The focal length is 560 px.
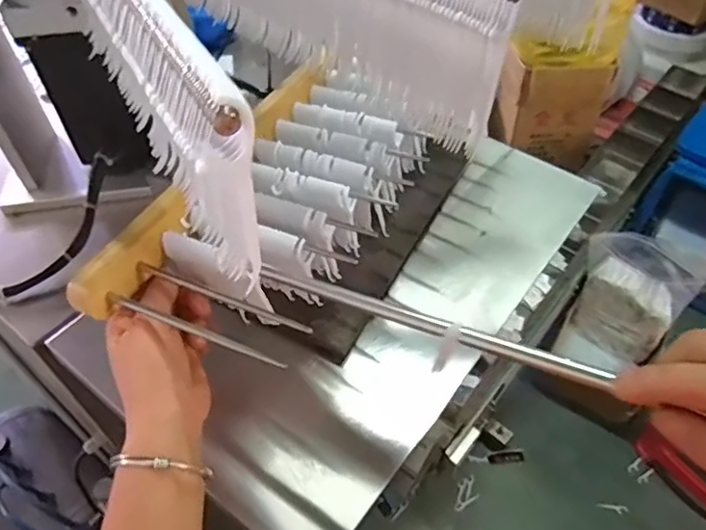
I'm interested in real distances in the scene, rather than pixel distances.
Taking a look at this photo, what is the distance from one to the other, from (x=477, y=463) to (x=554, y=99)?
3.372 feet

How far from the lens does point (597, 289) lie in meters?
1.425

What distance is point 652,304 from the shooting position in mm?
1370

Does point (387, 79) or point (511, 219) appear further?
point (511, 219)

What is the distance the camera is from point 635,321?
1.411m

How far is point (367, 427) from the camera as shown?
0.429 meters

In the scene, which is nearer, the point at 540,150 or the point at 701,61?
the point at 540,150

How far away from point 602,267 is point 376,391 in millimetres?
1123

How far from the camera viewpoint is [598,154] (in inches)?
65.44

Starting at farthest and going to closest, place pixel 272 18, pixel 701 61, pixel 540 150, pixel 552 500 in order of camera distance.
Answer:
1. pixel 701 61
2. pixel 540 150
3. pixel 552 500
4. pixel 272 18

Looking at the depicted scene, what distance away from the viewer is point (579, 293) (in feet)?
4.799

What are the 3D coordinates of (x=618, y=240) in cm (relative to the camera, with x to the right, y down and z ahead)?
(67.0, -6.2, 141.5)

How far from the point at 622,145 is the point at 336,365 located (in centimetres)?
153.0

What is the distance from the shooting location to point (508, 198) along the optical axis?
58.4 centimetres

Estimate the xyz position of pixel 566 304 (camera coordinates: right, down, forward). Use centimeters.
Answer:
(55.1, 10.3, 144.6)

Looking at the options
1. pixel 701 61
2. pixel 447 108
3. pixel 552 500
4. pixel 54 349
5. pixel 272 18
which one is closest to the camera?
pixel 447 108

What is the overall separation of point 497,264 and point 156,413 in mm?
327

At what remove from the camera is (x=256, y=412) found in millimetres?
430

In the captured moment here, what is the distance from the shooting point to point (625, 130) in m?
1.707

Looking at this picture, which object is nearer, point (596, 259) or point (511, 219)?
point (511, 219)

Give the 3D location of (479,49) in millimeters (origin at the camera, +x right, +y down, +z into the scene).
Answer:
(47, -80, 208)

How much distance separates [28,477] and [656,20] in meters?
2.430

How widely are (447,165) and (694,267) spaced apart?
1290 millimetres
